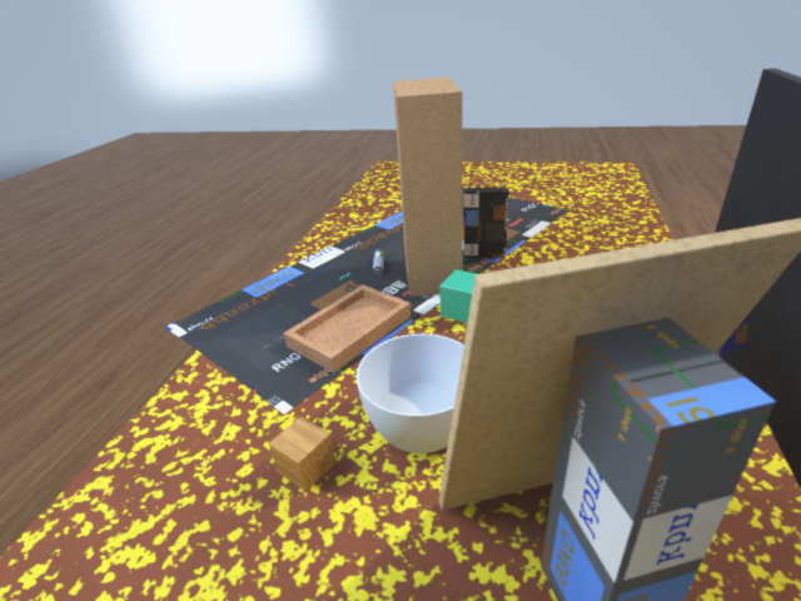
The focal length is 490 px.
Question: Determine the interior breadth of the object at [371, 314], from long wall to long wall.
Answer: 6.1 centimeters

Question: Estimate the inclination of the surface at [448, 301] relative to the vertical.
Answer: 0 deg

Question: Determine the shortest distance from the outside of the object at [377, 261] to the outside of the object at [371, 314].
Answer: 5.7 centimeters

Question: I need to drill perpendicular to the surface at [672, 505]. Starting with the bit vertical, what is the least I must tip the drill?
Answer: 90 deg

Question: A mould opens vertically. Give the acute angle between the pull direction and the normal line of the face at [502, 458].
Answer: 73 deg

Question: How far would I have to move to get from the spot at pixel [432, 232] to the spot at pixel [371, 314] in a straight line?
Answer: 12.0 centimeters

